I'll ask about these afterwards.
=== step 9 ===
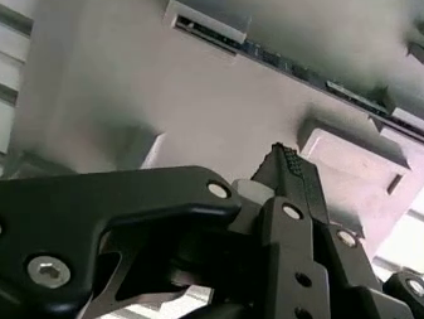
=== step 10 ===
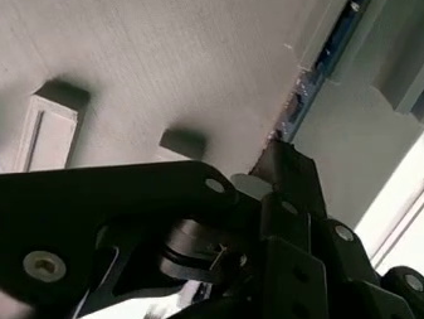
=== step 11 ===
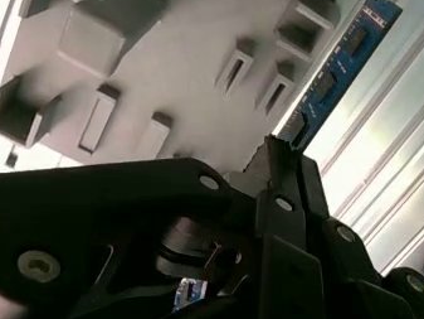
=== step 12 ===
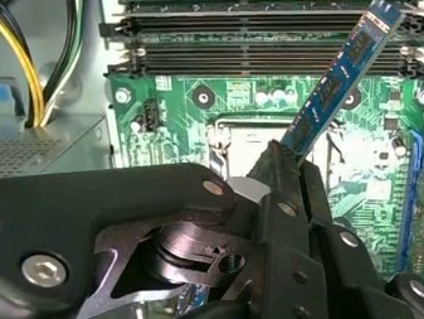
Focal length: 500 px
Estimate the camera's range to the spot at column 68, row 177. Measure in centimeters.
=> roughly 10 cm
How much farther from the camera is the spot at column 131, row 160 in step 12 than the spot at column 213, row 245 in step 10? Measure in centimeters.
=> 18 cm
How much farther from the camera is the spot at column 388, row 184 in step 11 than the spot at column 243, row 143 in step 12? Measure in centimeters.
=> 17 cm
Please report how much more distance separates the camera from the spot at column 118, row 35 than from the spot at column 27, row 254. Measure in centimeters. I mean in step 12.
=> roughly 17 cm
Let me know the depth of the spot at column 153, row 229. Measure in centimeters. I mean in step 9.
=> roughly 10 cm
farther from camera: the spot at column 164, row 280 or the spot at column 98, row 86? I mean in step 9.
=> the spot at column 98, row 86
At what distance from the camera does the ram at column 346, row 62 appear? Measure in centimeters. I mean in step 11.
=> roughly 16 cm
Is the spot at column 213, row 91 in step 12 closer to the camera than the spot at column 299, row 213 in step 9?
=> no
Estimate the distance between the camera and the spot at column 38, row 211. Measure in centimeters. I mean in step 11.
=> roughly 9 cm
